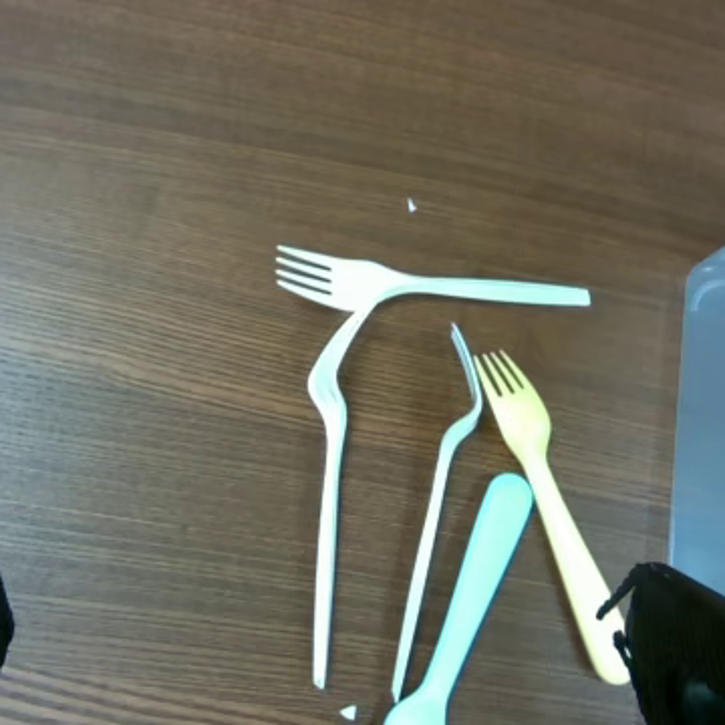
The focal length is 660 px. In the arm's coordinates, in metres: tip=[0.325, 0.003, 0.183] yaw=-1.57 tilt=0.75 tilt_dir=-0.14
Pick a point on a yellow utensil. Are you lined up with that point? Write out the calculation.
Yellow utensil: at (518, 409)
Where the gripper would land if lowered straight down: (257, 565)
Gap right in the image ~ 0.122 m
Gap up in the image ~ 0.073 m
Image right, in the arm's axes = (cos(yaw), sin(yaw)) = (cos(-1.57), sin(-1.57)) = (0.001, -1.000)
Image up, in the arm's axes = (-sin(yaw), cos(yaw)) = (1.000, 0.001)
Move = gap right * image right + gap up * image up = 0.122 * (0.001, -1.000) + 0.073 * (1.000, 0.001) = (0.073, -0.122) m
New position = tip + move = (0.325, 0.003) + (0.073, -0.122) = (0.398, -0.119) m
Length of the move = sqrt(0.073**2 + (-0.122)**2) = 0.142 m
Lined up (within 0.02 m)? 0.142 >= 0.02, so no
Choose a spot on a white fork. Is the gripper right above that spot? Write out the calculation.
White fork: at (349, 284)
Where the gripper would land if lowered straight down: (257, 565)
Gap right in the image ~ 0.040 m
Gap up in the image ~ 0.134 m
Image right, in the arm's axes = (cos(yaw), sin(yaw)) = (cos(-1.57), sin(-1.57)) = (0.001, -1.000)
Image up, in the arm's axes = (-sin(yaw), cos(yaw)) = (1.000, 0.001)
Move = gap right * image right + gap up * image up = 0.040 * (0.001, -1.000) + 0.134 * (1.000, 0.001) = (0.134, -0.040) m
New position = tip + move = (0.325, 0.003) + (0.134, -0.040) = (0.459, -0.037) m
Length of the move = sqrt(0.134**2 + (-0.040)**2) = 0.140 m
Lined up (within 0.02 m)? 0.140 >= 0.02, so no
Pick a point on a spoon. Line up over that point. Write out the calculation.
Spoon: at (510, 502)
Where the gripper would land if lowered straight down: (257, 565)
Gap right in the image ~ 0.116 m
Gap up in the image ~ 0.030 m
Image right, in the arm's axes = (cos(yaw), sin(yaw)) = (cos(-1.57), sin(-1.57)) = (0.001, -1.000)
Image up, in the arm's axes = (-sin(yaw), cos(yaw)) = (1.000, 0.001)
Move = gap right * image right + gap up * image up = 0.116 * (0.001, -1.000) + 0.030 * (1.000, 0.001) = (0.030, -0.116) m
New position = tip + move = (0.325, 0.003) + (0.030, -0.116) = (0.355, -0.113) m
Length of the move = sqrt(0.030**2 + (-0.116)**2) = 0.120 m
Lined up to begin with (within 0.02 m)? 0.120 >= 0.02, so no
